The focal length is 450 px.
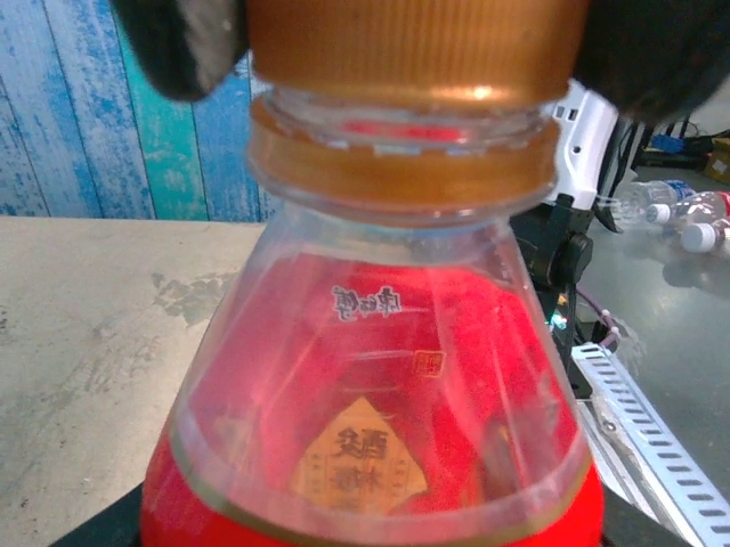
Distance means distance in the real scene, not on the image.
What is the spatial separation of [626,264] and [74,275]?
696mm

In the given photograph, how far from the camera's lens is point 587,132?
1.106ft

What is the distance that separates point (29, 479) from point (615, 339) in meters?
0.51

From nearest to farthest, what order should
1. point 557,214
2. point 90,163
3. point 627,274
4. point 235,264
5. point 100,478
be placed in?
point 100,478, point 557,214, point 235,264, point 627,274, point 90,163

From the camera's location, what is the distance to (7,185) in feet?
2.15

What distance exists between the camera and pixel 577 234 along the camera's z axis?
0.37 meters

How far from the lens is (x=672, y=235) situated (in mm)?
705

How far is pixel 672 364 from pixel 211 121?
631 millimetres

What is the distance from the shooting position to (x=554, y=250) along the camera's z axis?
35.8cm

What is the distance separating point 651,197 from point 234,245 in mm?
645

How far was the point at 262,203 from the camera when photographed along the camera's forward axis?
69.2cm

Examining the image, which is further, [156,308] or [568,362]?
[156,308]

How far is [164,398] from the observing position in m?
0.35

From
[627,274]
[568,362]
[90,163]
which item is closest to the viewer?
[568,362]

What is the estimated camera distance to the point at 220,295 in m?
0.48

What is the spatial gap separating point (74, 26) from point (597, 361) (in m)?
0.72

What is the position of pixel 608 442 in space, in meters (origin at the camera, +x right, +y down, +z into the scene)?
(0.188, 0.131, 0.343)

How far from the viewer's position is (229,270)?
0.53 meters

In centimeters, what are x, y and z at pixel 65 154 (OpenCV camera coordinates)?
(-43.5, -17.3, 63.6)

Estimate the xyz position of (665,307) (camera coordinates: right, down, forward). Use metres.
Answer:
(0.354, 0.039, 0.523)

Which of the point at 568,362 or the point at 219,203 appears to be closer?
the point at 568,362

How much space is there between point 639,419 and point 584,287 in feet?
0.70

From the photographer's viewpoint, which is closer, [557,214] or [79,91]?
[557,214]
